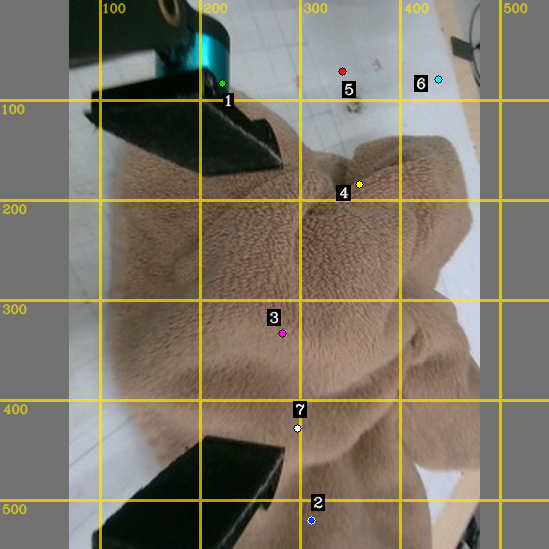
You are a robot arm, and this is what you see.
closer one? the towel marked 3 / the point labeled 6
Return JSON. {"estimate": "towel marked 3"}
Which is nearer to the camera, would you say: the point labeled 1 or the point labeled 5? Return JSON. {"estimate": "point labeled 1"}
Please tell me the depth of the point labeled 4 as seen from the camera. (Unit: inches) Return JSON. {"estimate_in": 6.9}
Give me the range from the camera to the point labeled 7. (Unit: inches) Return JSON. {"estimate_in": 6.4}
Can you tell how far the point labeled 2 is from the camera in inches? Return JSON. {"estimate_in": 6.6}
